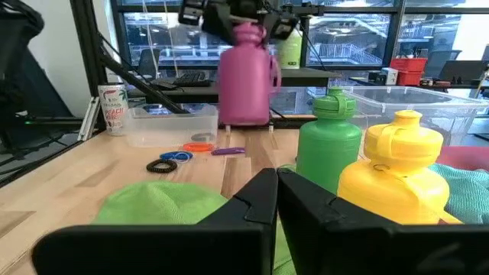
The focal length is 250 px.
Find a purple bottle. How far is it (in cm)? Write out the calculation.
Location: (248, 67)
Edge pixels: (249, 23), (249, 124)
Apparent size = 124 − 23 = 101 px
Actual size ≈ 14.9 cm
Distance from the camera = focal length × actual size ÷ apparent size = 250 × 14.9 ÷ 101 = 36.9 cm
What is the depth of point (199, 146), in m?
0.571
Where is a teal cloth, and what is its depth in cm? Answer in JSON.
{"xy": [467, 205], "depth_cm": 24.4}
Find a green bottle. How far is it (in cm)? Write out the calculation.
Location: (330, 137)
Edge pixels: (304, 125), (357, 151)
Apparent size = √((357 − 304)² + (151 − 125)²) = 59 px
Actual size ≈ 7.0 cm
Distance from the camera = focal length × actual size ÷ apparent size = 250 × 7.0 ÷ 59 = 29.7 cm
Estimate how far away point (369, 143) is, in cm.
18.2
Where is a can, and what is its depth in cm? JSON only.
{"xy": [112, 94], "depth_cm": 61.9}
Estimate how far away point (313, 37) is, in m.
2.252
